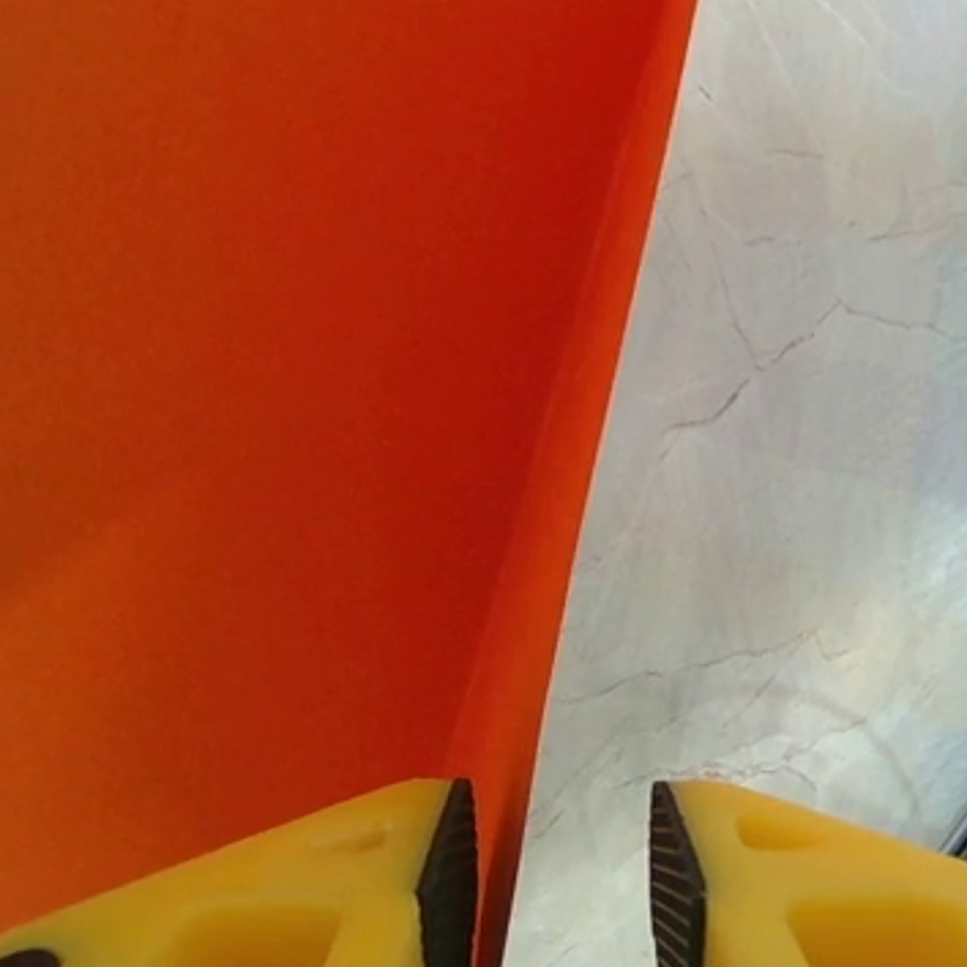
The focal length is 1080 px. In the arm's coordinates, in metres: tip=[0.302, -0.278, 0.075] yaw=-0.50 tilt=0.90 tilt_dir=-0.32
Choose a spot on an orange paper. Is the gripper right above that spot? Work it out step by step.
Orange paper: pixel (195, 520)
Where the gripper would land: (184, 635)
Error right in the picture ≈ 0.004 m
Error up in the picture ≈ 0.014 m
Picture right, in the arm's axes = (cos(yaw), sin(yaw)) = (cos(-0.50), sin(-0.50)) = (0.878, -0.479)
Picture up, in the arm's axes = (-sin(yaw), cos(yaw)) = (0.479, 0.878)
Move = error right × picture right + error up × picture up = 0.004 × (0.878, -0.479) + 0.014 × (0.479, 0.878) = (0.010, 0.010) m
Target = tip + move = (0.302, -0.278) + (0.010, 0.010) = (0.312, -0.268) m
Length of the move = √(0.010² + 0.010²) = 0.014 m
Lined up (within 0.02 m)? 0.014 < 0.02, so yes
